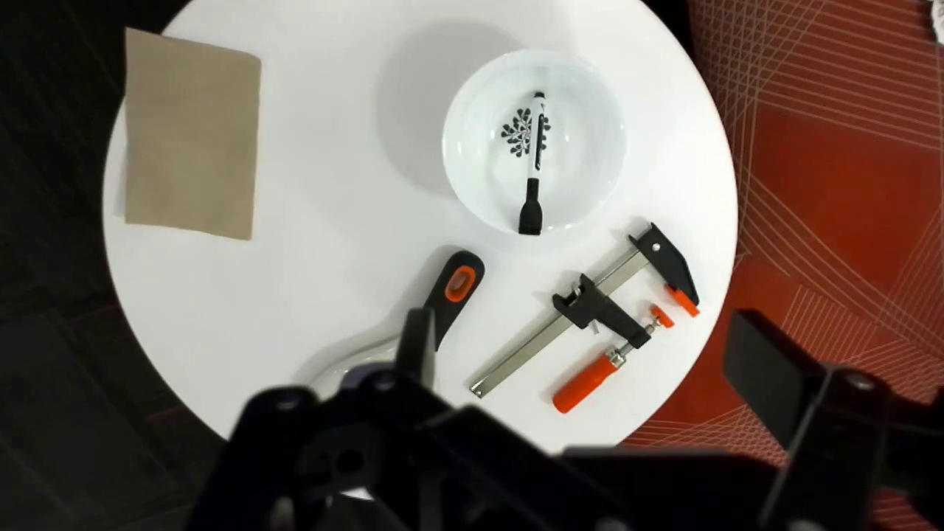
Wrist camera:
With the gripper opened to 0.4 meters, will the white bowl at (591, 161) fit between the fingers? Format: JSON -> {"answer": true}
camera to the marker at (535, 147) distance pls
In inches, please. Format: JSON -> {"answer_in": 18.8}
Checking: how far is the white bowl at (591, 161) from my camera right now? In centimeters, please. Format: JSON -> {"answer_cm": 48.2}
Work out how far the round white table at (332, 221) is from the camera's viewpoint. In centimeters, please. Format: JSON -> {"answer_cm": 50.0}
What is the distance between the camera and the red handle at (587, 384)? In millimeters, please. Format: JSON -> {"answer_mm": 580}
